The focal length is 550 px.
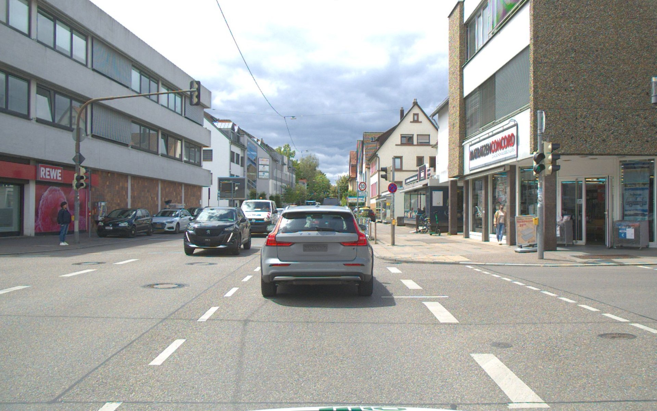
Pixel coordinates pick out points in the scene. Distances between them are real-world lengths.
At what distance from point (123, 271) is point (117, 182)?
23.7m

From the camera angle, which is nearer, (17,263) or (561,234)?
(17,263)

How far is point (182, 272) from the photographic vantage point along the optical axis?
12.5 meters

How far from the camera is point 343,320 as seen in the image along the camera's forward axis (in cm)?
726

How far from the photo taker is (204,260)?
15.7m

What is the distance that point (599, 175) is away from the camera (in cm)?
1871

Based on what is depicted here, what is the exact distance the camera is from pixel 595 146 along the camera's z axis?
16781mm

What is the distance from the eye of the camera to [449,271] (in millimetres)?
12995

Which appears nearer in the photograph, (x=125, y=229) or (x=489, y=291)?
(x=489, y=291)

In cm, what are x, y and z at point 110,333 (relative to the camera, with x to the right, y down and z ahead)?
(-264, 148, 654)

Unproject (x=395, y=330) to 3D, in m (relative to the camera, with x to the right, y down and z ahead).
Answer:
(0.75, 1.48, 6.70)

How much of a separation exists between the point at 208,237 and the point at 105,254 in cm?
374

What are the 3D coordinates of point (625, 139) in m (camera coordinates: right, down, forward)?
(8.85, -1.82, 16.81)

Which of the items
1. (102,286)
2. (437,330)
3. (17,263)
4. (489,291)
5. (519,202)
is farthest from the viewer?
(519,202)

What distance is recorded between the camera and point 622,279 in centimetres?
1099

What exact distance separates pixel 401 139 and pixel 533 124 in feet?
164

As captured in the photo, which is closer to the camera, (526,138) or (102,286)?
(102,286)

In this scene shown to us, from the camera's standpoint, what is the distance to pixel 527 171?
2213cm

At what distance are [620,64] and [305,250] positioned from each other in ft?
43.9

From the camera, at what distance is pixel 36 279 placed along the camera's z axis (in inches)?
447

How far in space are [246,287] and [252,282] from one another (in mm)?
633

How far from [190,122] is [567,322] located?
43522 millimetres

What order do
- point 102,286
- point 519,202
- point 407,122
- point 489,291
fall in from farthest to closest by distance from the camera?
point 407,122 → point 519,202 → point 102,286 → point 489,291
